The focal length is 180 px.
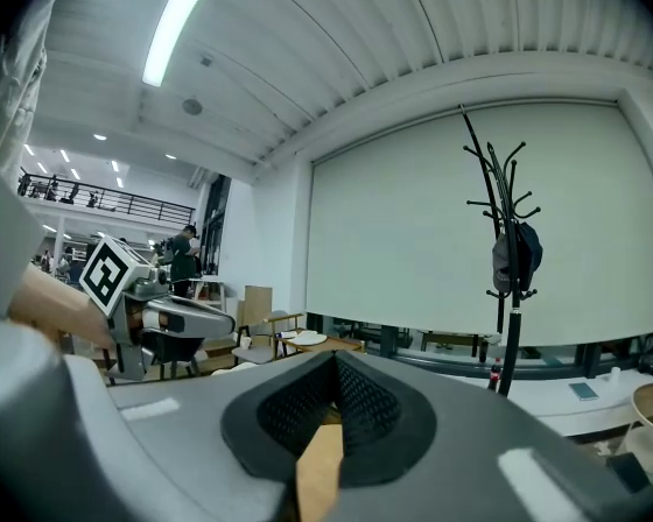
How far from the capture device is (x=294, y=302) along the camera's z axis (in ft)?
5.89

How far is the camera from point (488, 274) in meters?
0.89

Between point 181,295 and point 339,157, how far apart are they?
287.9 centimetres

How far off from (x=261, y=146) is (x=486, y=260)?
9.256ft

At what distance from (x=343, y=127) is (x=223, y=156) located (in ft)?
6.00

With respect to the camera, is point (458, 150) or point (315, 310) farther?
point (315, 310)

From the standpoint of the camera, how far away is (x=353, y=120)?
145.4 cm

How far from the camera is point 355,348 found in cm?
102.5

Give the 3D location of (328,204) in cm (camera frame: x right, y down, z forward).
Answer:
(1.5, -61.1, 185.8)

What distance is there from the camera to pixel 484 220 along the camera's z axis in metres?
0.93

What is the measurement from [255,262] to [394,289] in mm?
1796

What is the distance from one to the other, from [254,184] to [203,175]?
491.2cm

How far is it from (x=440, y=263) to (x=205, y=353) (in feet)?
6.40

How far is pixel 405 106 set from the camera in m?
1.19

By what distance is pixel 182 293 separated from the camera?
7.323 feet

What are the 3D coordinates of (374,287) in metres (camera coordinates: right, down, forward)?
(0.399, 0.217, 1.417)

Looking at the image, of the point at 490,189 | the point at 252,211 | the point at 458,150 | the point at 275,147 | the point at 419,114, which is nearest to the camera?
the point at 490,189

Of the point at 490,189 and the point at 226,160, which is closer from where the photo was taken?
the point at 490,189

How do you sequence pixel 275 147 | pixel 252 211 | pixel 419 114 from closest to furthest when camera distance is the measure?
pixel 419 114
pixel 275 147
pixel 252 211

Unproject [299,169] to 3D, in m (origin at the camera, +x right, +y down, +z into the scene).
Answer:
(-0.330, -1.076, 1.943)

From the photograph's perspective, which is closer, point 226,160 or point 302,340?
point 302,340

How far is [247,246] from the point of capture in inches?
99.15

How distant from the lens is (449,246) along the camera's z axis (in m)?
1.07
